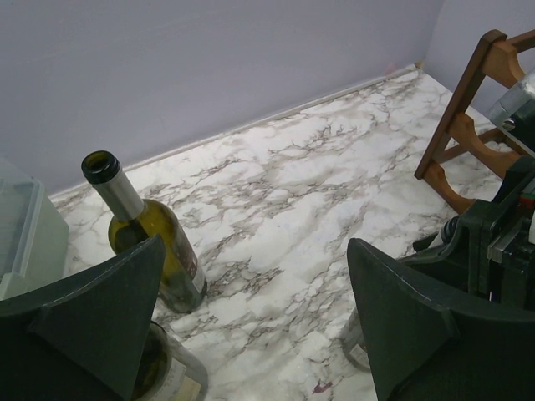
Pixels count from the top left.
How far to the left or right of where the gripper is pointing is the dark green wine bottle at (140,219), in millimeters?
Left: 122 millimeters
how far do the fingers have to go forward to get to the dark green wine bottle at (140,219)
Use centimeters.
11.5 centimeters
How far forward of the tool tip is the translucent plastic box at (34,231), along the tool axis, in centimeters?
17.6 centimeters
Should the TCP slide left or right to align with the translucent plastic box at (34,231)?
Left
